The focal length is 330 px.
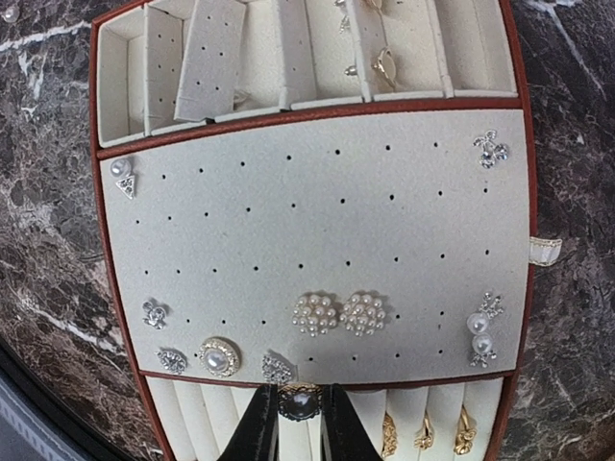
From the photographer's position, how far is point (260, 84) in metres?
0.111

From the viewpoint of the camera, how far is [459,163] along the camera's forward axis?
0.086m

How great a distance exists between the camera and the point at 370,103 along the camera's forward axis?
0.293ft

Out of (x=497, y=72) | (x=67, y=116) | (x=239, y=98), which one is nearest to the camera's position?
(x=497, y=72)

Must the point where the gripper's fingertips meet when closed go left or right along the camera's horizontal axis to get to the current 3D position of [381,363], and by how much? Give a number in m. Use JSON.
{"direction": "right", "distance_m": 0.027}

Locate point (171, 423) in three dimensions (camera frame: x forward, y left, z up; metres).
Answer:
(0.127, 0.059, -0.088)

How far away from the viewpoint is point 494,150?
0.268 feet

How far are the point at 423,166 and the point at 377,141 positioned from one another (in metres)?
0.015

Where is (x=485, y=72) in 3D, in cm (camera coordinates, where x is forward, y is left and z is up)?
(9.6, -6.8, 5.7)

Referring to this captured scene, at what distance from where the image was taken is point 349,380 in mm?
104

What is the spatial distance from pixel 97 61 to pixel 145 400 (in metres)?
0.146

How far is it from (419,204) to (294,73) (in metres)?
0.055

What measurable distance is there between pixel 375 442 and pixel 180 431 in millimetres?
87

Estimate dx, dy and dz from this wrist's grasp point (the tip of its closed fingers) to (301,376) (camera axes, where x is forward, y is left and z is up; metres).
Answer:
(0.012, -0.001, 0.002)

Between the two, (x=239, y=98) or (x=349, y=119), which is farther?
(x=239, y=98)

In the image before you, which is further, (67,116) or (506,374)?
(67,116)

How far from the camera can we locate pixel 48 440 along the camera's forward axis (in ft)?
0.605

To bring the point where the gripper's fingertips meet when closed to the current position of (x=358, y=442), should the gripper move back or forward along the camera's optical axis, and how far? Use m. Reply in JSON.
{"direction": "back", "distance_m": 0.032}

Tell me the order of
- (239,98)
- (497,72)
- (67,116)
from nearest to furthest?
(497,72) < (239,98) < (67,116)

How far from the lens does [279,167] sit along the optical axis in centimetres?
9.6

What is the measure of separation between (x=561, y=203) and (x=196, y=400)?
0.552ft

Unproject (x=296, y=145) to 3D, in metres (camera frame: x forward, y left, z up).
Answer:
(0.094, 0.001, 0.025)

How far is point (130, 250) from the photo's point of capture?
0.112 metres

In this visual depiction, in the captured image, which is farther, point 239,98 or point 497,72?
point 239,98

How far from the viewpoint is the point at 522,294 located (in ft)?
0.288

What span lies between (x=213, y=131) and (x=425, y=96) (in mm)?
66

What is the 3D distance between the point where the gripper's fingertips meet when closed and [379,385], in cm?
2.9
